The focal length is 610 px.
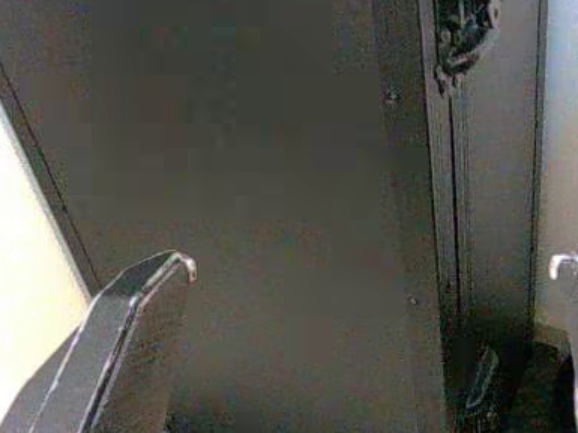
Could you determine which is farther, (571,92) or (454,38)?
(571,92)

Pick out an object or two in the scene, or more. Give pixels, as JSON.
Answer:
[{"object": "black case", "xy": [258, 164]}]

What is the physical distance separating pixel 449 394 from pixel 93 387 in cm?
45.9

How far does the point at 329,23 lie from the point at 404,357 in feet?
0.87

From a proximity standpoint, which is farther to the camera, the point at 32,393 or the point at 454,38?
the point at 454,38

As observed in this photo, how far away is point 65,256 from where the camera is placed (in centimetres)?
73.9

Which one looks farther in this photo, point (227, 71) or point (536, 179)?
point (536, 179)

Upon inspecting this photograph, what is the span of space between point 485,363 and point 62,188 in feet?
1.51

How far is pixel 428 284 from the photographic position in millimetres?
420

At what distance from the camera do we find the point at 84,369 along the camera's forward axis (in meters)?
0.08

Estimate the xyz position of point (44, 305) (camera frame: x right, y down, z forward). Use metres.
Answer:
(-0.286, 0.104, 0.743)

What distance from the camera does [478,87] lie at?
0.43m

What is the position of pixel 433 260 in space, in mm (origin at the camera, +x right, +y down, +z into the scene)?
(97, 30, 406)

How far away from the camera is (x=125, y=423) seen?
0.08m

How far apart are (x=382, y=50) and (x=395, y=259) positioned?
0.15 metres

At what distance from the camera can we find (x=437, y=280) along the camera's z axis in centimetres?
41.5

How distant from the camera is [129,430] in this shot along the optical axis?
8.1 centimetres

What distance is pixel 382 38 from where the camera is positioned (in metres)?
0.33
